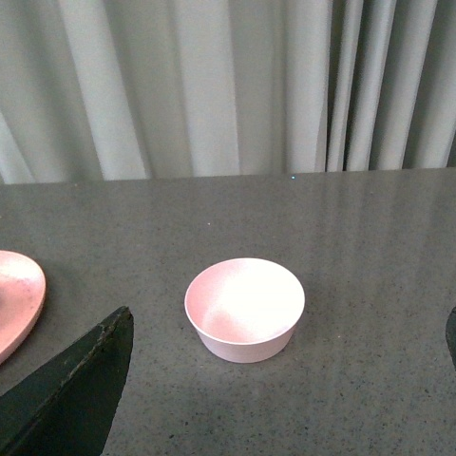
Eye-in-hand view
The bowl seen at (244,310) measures 0.119 meters across.
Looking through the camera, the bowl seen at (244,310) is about 0.427 meters away.
